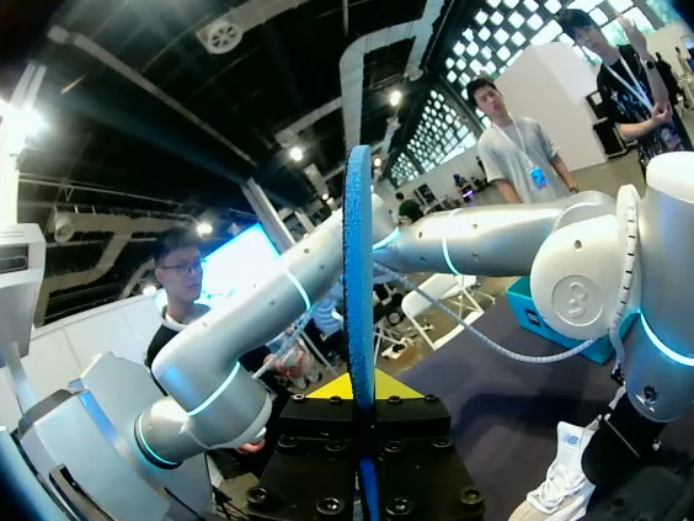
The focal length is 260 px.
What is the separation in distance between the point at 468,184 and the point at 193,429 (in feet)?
25.426

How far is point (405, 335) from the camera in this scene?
9.961ft

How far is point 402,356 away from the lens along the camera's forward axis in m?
2.515

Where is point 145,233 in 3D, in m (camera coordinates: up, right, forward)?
(0.727, -4.857, 4.829)

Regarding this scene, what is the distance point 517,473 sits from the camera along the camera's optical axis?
277 millimetres

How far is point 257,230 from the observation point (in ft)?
6.186

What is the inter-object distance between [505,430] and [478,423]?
84 mm

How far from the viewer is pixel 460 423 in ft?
1.675

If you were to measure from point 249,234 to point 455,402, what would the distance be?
1739 mm

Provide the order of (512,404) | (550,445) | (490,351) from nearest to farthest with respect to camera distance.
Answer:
(550,445)
(512,404)
(490,351)

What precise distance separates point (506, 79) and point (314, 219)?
6.208 m

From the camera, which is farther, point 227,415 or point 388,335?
point 388,335

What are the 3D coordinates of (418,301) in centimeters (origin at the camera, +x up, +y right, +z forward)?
(-26.9, 47.8, 166.2)

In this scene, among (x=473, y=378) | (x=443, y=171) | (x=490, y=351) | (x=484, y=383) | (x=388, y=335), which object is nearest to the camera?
(x=484, y=383)

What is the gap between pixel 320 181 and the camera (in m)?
7.153

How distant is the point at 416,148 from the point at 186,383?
7.755m

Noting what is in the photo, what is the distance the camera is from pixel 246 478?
187.7 cm

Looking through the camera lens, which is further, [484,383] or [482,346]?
[482,346]

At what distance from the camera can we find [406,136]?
690.0 cm

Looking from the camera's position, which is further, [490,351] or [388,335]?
[388,335]

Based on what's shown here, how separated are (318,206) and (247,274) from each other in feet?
18.740

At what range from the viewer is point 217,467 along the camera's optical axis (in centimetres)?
205.8

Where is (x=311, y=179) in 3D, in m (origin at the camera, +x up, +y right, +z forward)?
(2.335, -1.026, 7.162)
